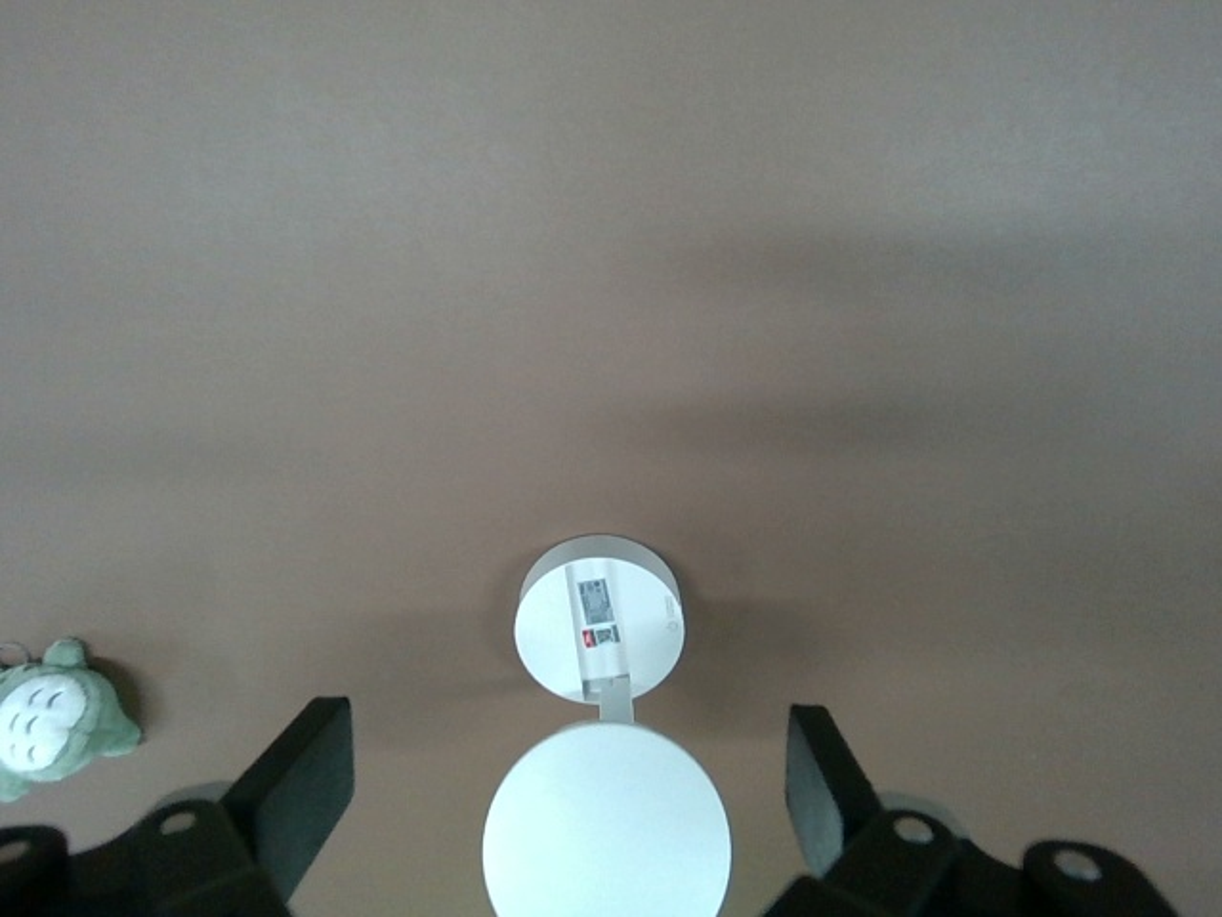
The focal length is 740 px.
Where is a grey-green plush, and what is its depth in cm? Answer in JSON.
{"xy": [58, 715], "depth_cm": 50.5}
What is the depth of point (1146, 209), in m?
0.46
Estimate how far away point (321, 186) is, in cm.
44.6
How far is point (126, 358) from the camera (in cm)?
47.8
